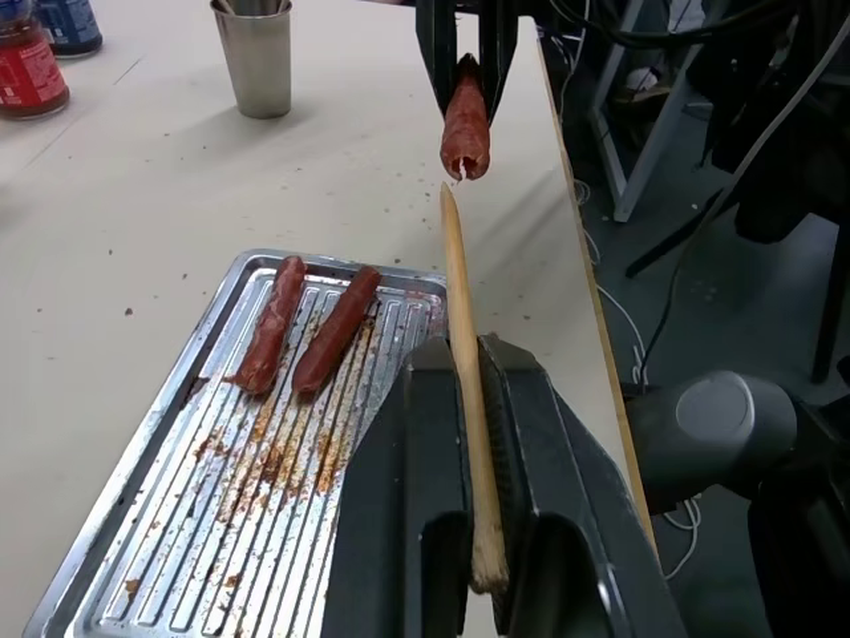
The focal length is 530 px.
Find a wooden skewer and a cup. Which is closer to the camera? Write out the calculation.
Wooden skewer: at (488, 544), depth: about 6.5 cm
Cup: at (255, 33), depth: about 40.5 cm
Depths: 6.5 < 40.5
Closer to the camera: wooden skewer
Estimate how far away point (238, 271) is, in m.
0.31
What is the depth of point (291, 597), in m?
0.20
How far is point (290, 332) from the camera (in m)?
0.29
